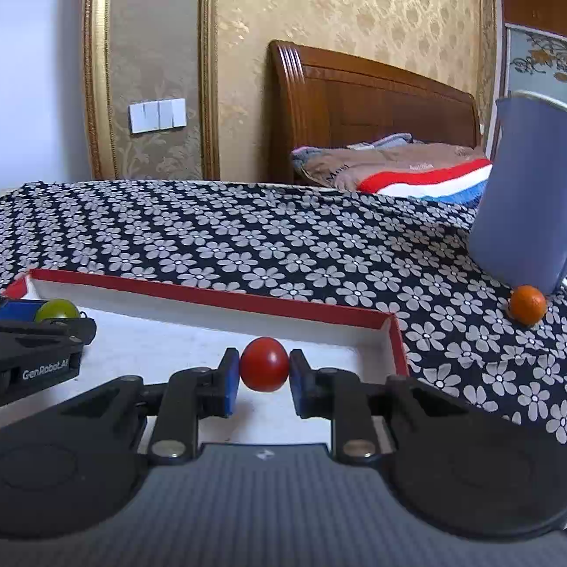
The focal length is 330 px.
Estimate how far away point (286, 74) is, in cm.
97.4
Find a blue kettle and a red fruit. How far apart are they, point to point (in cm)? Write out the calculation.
Blue kettle: at (526, 227), depth: about 28.3 cm
Red fruit: at (264, 357), depth: about 13.1 cm
Difference across the image: about 31.8 cm
Depth difference = 28.3 - 13.1 = 15.2 cm
Straight-line distance = sqrt(difference across the image^2 + depth difference^2) = sqrt(31.8^2 + 15.2^2) = 35.2 cm
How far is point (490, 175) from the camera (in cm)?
33.4
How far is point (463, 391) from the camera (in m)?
0.19
